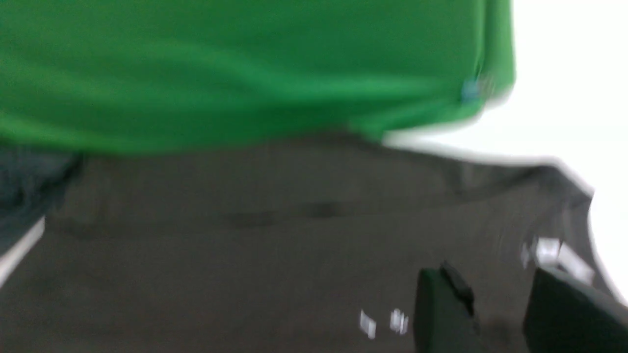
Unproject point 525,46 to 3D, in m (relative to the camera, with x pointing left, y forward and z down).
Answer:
(-0.346, 0.764, -0.236)

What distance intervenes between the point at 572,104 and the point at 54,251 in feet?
2.385

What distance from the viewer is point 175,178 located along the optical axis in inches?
26.09

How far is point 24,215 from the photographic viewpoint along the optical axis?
0.634 metres

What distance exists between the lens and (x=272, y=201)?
1.906 feet

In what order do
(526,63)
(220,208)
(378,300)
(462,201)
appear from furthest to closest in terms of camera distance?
(526,63), (220,208), (462,201), (378,300)

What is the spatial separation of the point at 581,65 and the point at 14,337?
83.7 cm

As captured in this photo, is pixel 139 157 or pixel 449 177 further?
pixel 139 157

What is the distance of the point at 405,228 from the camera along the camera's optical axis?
0.503 metres

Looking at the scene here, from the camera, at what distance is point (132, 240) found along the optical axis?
575 mm

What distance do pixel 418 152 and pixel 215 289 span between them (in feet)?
1.025

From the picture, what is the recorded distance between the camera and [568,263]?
425 mm

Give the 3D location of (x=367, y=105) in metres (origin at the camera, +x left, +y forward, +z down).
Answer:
(-0.061, 0.600, -0.107)

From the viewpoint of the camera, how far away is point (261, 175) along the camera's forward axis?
625 mm

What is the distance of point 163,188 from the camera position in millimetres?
649

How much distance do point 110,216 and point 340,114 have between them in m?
0.350

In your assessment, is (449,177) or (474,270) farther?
(449,177)

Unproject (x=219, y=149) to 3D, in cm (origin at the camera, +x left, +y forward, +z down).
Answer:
(16.2, 69.6, -5.6)

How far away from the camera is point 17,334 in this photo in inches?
19.40

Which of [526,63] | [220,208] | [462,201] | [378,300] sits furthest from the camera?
[526,63]

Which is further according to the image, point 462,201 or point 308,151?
point 308,151

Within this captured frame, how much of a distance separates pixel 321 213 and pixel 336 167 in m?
0.089

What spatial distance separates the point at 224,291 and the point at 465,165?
1.078ft
